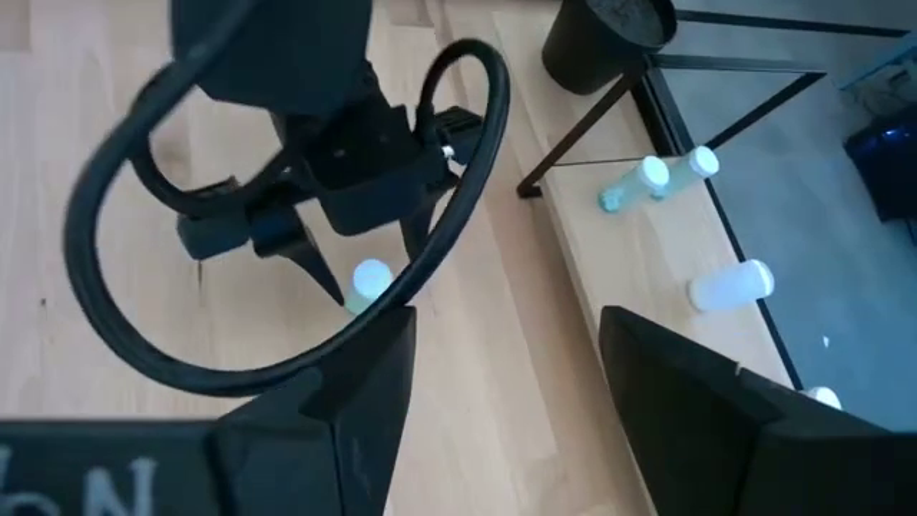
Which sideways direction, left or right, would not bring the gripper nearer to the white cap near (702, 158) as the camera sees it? Left
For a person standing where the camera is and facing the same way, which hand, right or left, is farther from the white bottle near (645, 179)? Left
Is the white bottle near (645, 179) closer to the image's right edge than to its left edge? Yes
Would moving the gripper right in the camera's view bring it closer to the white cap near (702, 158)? Yes
